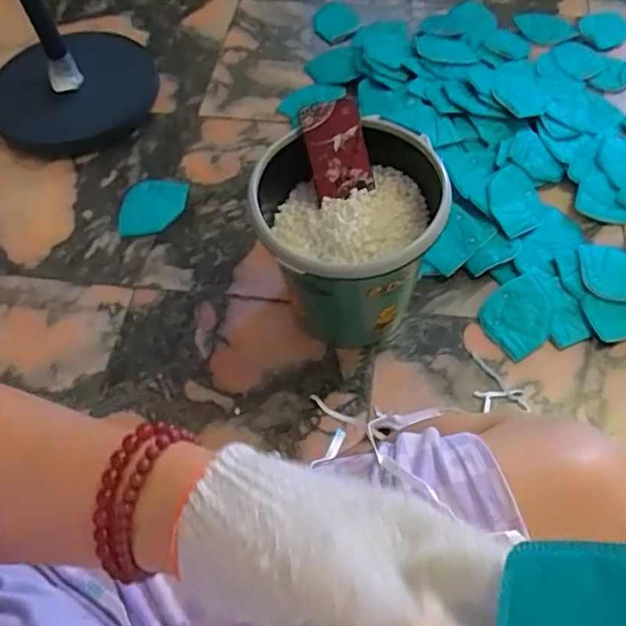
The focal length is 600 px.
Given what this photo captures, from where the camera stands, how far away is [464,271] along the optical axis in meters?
0.954

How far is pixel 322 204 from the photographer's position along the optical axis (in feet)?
2.592

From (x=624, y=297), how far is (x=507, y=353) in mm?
207

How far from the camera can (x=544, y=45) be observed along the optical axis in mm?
1207

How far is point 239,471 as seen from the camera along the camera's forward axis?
23.5 cm

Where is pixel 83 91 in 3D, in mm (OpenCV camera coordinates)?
(-448, -434, 1171)

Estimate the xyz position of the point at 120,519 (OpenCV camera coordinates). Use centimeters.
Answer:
(-7.8, 8.4, 25.4)

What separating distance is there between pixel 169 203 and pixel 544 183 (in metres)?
0.663

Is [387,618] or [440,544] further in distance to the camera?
[440,544]

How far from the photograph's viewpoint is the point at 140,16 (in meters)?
1.387

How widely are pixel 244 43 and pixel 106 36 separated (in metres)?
0.290

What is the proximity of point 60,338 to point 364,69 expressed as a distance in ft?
2.493

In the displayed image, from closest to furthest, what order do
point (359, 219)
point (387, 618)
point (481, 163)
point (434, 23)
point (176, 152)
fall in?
point (387, 618) → point (359, 219) → point (481, 163) → point (176, 152) → point (434, 23)

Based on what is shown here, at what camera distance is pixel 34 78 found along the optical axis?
1.181 meters

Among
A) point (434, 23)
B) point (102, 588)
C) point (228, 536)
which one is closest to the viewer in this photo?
point (228, 536)

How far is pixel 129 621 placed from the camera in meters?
0.367

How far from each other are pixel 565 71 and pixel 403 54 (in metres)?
0.328

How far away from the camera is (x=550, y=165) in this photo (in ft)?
3.351

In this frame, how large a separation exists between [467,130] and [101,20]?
34.31 inches

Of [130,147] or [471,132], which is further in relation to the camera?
[130,147]

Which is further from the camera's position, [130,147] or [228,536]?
[130,147]

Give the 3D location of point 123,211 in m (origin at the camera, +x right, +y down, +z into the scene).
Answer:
(-0.337, -0.183, 1.077)

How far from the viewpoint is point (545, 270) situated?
0.936 metres
